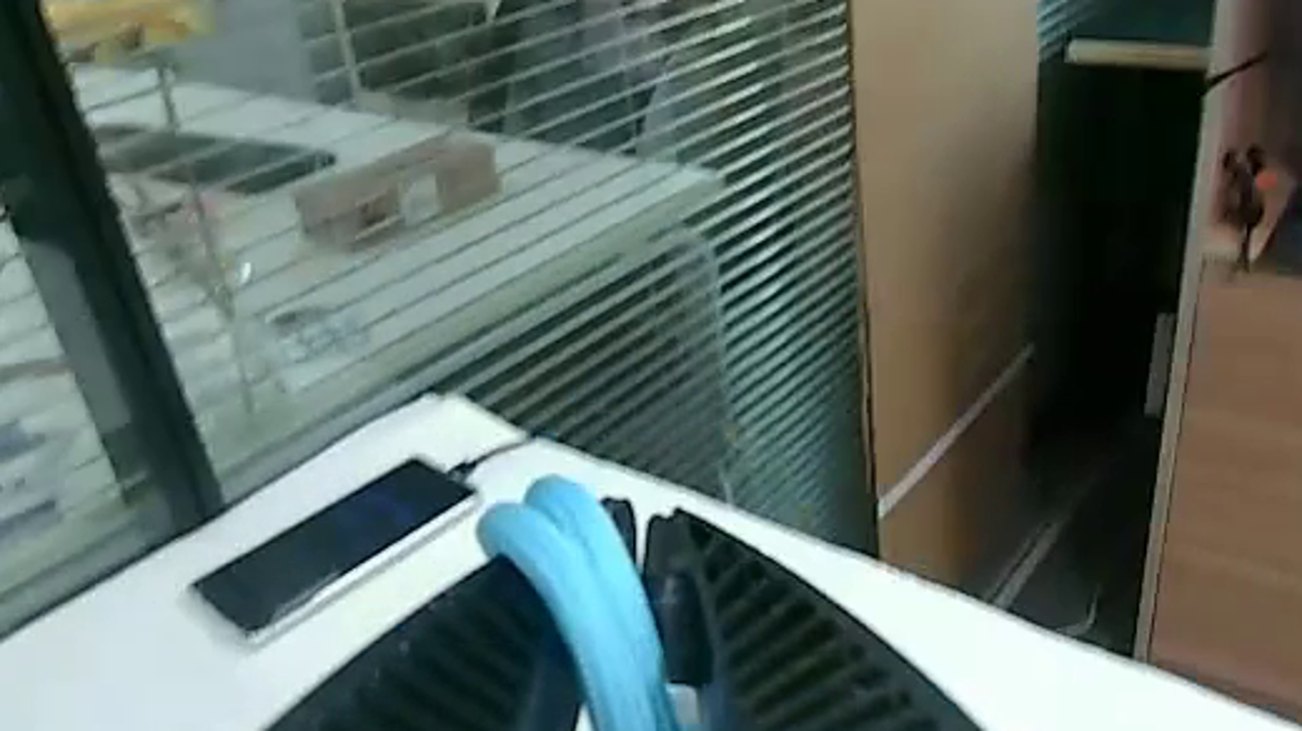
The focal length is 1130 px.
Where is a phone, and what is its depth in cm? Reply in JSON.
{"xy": [341, 544], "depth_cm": 64.8}
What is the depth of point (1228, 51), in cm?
103.0
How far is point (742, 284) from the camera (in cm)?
110.6
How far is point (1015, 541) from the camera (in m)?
1.670
